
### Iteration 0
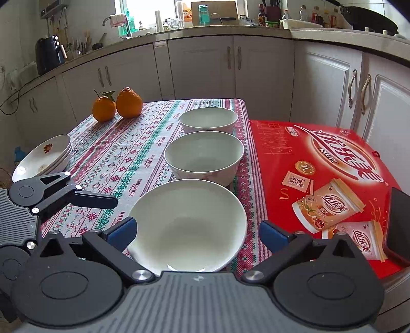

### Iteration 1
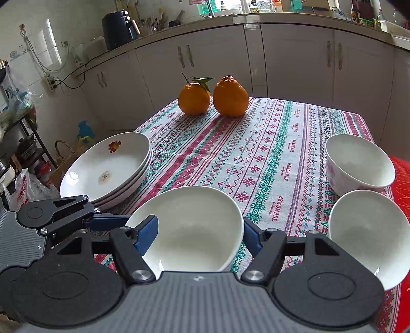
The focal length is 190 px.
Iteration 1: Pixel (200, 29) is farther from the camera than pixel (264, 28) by 124 millimeters.
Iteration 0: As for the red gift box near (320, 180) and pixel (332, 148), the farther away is pixel (332, 148).
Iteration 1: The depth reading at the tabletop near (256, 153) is 304 millimeters.
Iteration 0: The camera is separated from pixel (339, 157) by 317 millimeters.
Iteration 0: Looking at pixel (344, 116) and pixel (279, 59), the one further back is pixel (279, 59).
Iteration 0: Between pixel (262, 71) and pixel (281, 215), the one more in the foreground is pixel (281, 215).
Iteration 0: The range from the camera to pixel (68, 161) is 343 millimeters.
